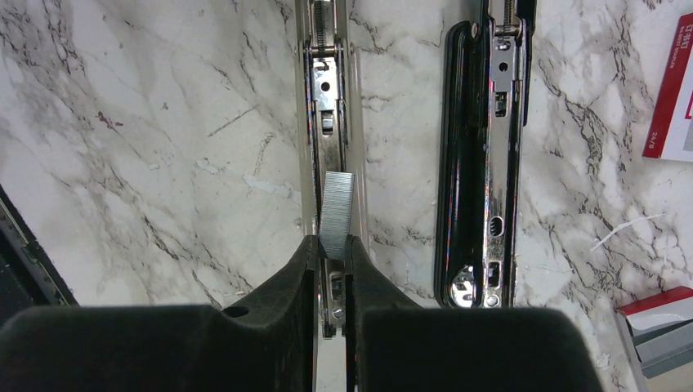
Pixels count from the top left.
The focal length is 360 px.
Are the camera and the surface at <294, 89> less than 100 millimeters apart? (Y/N)
N
What's the distance from my viewpoint to the silver channel at <327, 91>? No need to be exact.
About 156 millimeters
Find the distance between the pink-red staple box at <673, 91> and the camera. No need to be exact.
About 170 millimeters
Is the surface at <513, 131> farther from the camera than the surface at <649, 269>? (Y/N)
N
How far is the silver channel at <327, 91> from the pink-red staple box at <673, 91>? No need to be exact.
About 168 millimeters
In three-dimensional space, how far apart are the surface at <294, 89> and the surface at <649, 269>? No need to be exact.
About 220 millimeters
For this image, is the surface at <71, 175> less than 460 millimeters away from the camera? (Y/N)
Y
So is the surface at <534, 183> further from the camera than 80 millimeters, would you say? (Y/N)
Y
